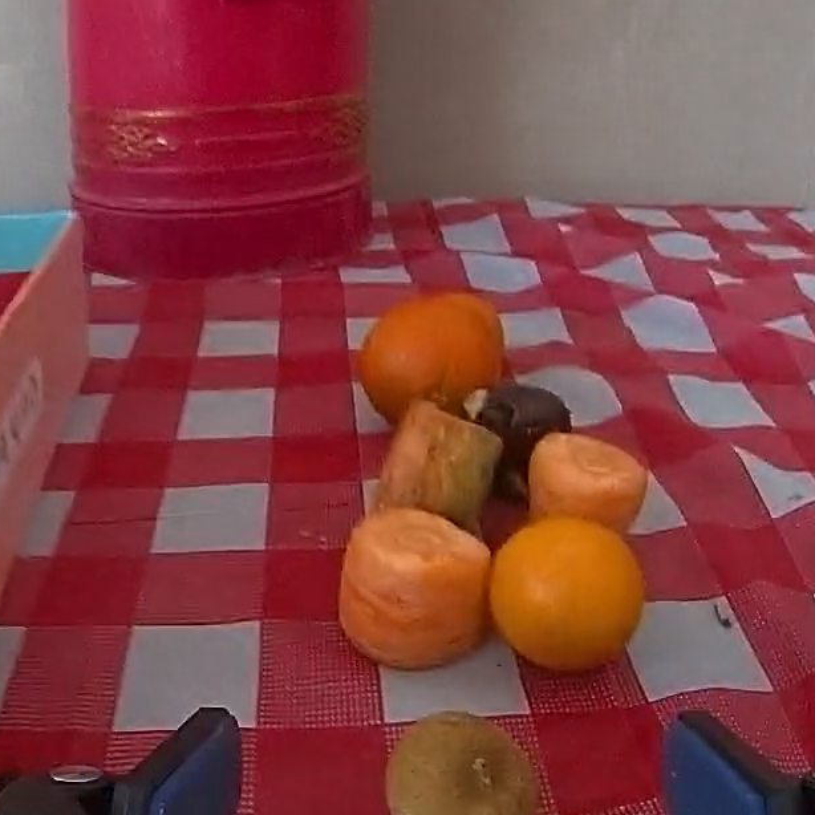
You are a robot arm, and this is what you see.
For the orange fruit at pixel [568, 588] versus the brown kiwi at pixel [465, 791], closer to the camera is the brown kiwi.
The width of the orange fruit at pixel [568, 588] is 3 cm.
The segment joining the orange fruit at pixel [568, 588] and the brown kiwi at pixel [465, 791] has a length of 6 cm.
